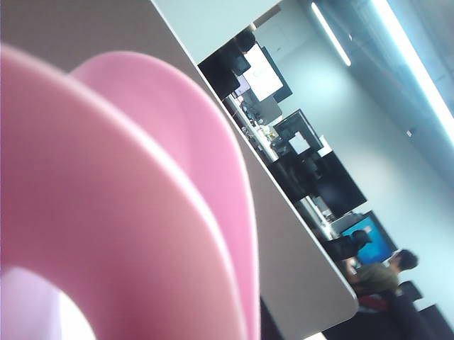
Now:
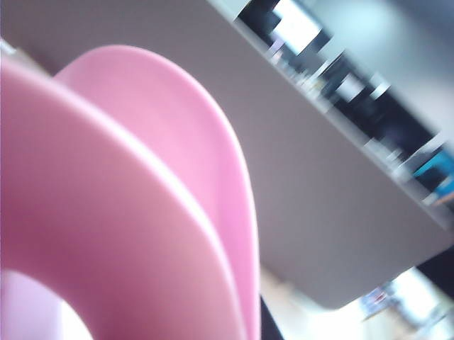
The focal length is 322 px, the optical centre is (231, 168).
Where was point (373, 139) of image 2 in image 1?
[309, 196]
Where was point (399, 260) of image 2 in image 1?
[309, 320]
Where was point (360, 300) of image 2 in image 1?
out of view
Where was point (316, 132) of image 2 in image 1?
[257, 188]
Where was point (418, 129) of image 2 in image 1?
[351, 193]
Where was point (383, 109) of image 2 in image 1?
[324, 169]
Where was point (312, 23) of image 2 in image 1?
[277, 77]
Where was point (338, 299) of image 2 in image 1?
out of view
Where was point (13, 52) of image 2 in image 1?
out of view
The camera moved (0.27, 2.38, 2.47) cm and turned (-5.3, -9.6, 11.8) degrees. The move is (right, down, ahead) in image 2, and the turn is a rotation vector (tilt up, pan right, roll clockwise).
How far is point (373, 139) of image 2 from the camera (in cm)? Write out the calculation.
Match in image 1: (309, 196)
Lens distortion: small
Corrected for the turn = (309, 196) rotated by (5.3, 9.6, -11.8) degrees = (370, 144)
Parallax in y = 144 − 139 = 5 px, too small to triangulate
Estimated depth ≈ 309.5 cm
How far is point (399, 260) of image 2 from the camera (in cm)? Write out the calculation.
Match in image 1: (309, 320)
Lens distortion: small
Corrected for the turn = (309, 320) rotated by (5.3, 9.6, -11.8) degrees = (393, 269)
Parallax in y = 269 − 260 = 9 px, too small to triangulate
Estimated depth ≈ 59.8 cm
